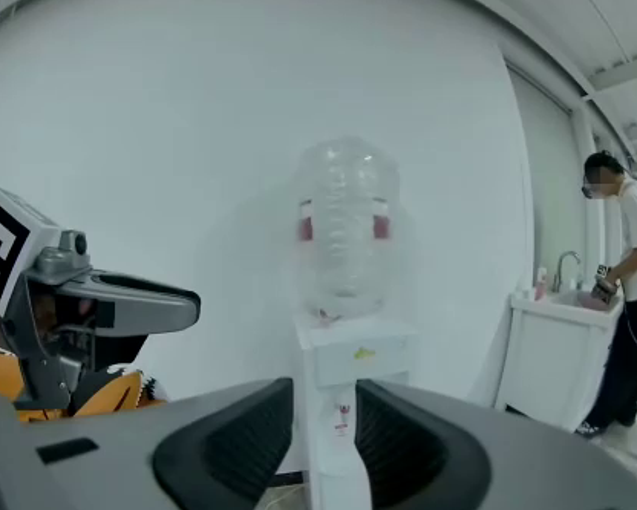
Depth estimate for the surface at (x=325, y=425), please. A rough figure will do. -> 51cm
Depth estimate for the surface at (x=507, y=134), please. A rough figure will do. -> 98cm
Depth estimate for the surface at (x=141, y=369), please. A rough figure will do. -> 64cm
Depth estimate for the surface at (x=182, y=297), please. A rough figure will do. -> 16cm
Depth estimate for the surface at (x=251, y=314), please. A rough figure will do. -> 72cm
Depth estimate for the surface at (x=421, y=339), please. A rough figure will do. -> 87cm
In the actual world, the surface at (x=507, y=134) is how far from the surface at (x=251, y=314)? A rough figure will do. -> 153cm
